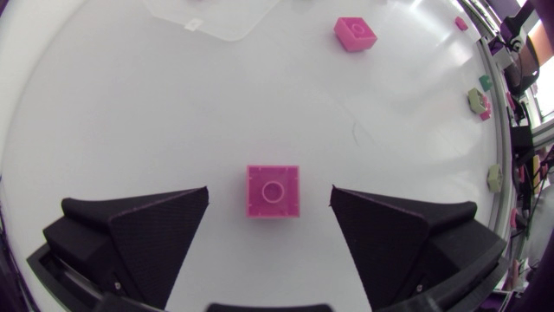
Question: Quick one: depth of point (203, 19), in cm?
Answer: 17.2 centimeters

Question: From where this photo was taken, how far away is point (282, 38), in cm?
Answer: 17.0 centimeters

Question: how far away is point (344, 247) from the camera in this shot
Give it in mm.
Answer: 126 millimeters

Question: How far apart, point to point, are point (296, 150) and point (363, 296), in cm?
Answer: 14.4 centimeters

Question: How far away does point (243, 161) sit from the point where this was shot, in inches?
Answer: 5.5 inches

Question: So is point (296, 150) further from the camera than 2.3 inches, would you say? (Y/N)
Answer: Y

